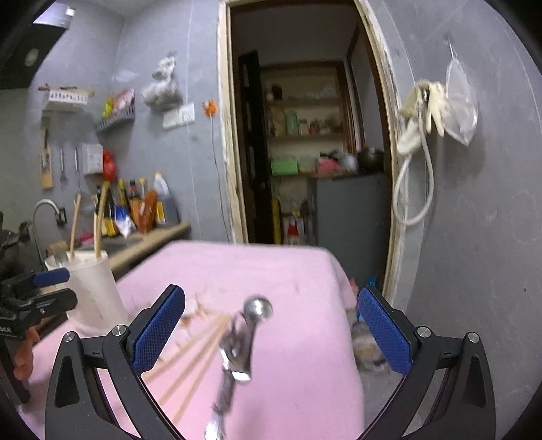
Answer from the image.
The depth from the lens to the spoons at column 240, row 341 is 24 centimeters.
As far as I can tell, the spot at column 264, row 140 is 158 centimeters from the camera.
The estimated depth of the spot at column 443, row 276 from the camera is 56 centimeters.
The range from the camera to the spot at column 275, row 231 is 184 centimeters.
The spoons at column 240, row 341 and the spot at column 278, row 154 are 206 centimeters apart.
